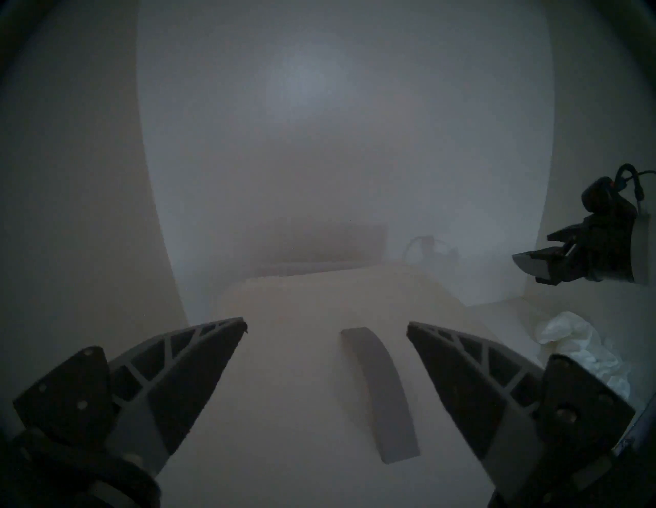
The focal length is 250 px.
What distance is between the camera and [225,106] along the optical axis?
42.6cm

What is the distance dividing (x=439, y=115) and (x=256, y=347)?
21.71 inches

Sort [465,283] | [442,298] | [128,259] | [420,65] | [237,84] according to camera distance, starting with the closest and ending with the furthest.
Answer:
[442,298] → [128,259] → [237,84] → [420,65] → [465,283]

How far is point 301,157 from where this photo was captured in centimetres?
48.3

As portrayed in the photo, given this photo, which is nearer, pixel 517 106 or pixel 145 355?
pixel 145 355

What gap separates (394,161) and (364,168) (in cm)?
6.8

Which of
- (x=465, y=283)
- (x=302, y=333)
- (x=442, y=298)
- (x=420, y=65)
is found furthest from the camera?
(x=465, y=283)

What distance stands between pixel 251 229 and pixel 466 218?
50.9cm

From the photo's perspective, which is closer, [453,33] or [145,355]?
[145,355]

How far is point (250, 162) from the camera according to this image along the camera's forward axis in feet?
1.55

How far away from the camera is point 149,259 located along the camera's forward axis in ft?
1.44

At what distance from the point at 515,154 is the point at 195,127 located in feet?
2.35

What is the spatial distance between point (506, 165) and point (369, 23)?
448 millimetres

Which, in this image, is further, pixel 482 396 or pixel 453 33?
pixel 453 33

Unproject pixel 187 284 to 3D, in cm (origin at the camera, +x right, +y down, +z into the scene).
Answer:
(-31.9, 7.1, 54.3)

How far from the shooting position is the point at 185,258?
20.48 inches

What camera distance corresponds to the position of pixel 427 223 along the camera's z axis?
582mm

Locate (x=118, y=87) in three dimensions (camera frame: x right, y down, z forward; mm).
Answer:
(-347, -277, 325)

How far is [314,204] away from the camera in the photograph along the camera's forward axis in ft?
1.71

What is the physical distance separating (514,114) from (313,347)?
678 millimetres

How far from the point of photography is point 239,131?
0.45 m

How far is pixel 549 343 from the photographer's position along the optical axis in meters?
0.52

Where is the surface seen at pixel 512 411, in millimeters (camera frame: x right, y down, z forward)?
(46, 39, 52)
